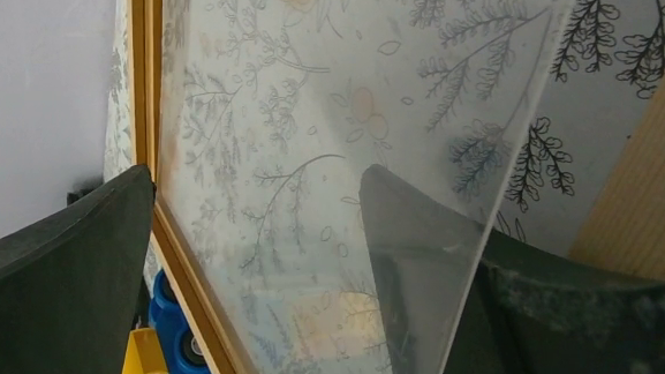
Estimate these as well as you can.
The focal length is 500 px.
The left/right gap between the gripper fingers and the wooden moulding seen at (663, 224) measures 0.065 meters right.
